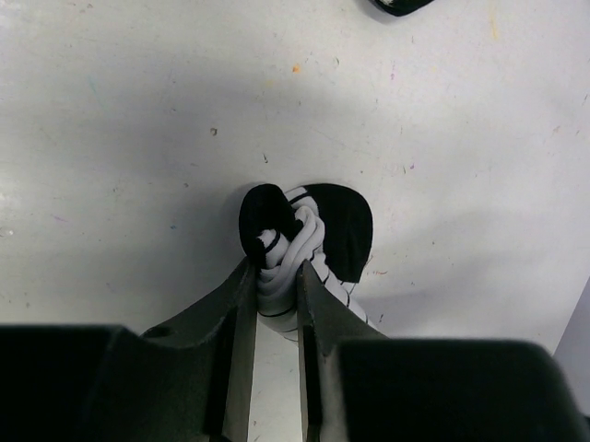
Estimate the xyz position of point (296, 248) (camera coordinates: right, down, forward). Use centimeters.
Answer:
(0.1, 1.0, 14.4)

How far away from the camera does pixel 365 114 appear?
0.18m

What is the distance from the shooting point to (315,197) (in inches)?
6.67

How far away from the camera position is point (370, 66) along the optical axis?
0.553 feet

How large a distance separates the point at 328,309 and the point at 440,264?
199mm

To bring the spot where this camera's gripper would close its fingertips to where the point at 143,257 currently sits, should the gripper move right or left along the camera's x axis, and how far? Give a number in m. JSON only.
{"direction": "left", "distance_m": 0.052}

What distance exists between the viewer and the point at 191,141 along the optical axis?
5.27 inches

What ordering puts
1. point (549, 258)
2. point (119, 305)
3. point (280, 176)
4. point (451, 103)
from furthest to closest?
point (549, 258), point (451, 103), point (280, 176), point (119, 305)

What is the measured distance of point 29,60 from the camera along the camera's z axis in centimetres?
10.1

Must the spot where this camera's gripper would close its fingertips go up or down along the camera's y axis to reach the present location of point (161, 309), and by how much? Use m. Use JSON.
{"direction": "down", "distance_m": 0.018}

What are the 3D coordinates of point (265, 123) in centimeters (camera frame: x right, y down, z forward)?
(-1.2, -4.1, 14.8)

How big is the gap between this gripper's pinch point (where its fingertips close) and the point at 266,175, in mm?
40

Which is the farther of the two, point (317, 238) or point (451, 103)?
point (451, 103)

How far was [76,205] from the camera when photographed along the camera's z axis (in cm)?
11.9

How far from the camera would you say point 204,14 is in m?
0.12

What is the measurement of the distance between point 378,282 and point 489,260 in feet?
0.46

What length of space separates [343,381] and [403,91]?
0.18m

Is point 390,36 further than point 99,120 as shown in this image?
Yes

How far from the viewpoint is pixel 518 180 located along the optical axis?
0.29m

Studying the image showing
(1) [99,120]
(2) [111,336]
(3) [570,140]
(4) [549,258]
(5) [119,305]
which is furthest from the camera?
(4) [549,258]

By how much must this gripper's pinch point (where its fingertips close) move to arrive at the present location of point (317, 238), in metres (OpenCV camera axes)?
(0.016, -0.011, 0.003)

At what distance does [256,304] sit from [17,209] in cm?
8.0

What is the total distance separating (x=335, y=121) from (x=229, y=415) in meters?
0.13

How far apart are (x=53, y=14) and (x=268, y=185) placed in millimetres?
88

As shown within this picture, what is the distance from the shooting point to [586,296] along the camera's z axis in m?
0.55

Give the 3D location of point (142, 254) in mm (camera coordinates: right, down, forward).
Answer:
(-58, 12, 137)

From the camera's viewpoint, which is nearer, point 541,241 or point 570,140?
point 570,140
